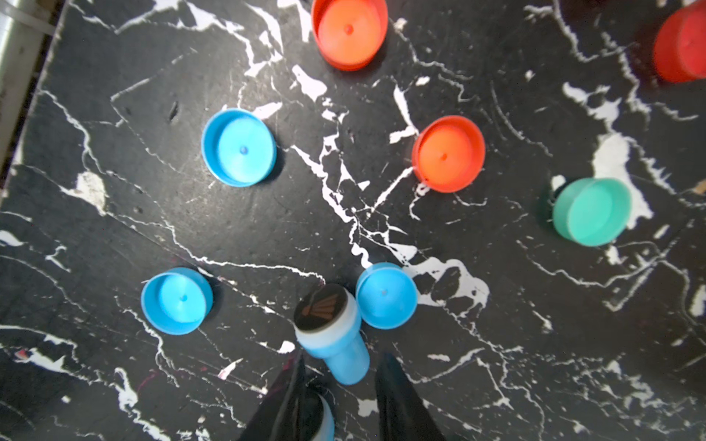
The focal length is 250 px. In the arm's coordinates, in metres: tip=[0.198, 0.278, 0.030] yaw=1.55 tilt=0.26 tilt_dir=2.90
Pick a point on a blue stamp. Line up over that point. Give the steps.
Blue stamp: at (336, 343)
Going straight down, the gripper lands at: (344, 364)
Offset right in the image: about -0.003 m
Offset up in the image: about 0.014 m
Image right, in the arm's axes = (cos(yaw), sin(yaw)) = (cos(1.55), sin(1.55)) = (0.021, 1.000)
Image up, in the arm's axes = (-sin(yaw), cos(yaw)) = (-1.000, 0.021)
Move = offset right * image right + offset up * image up = -0.003 * (0.021, 1.000) + 0.014 * (-1.000, 0.021) = (-0.014, -0.003) m
Goal = tip + move = (0.198, 0.278) + (-0.014, -0.003) = (0.184, 0.275) m
Length of the move = sqrt((-0.014)^2 + (-0.003)^2) = 0.014 m
Lined up already (within 0.02 m)? 0.014 < 0.02, so yes
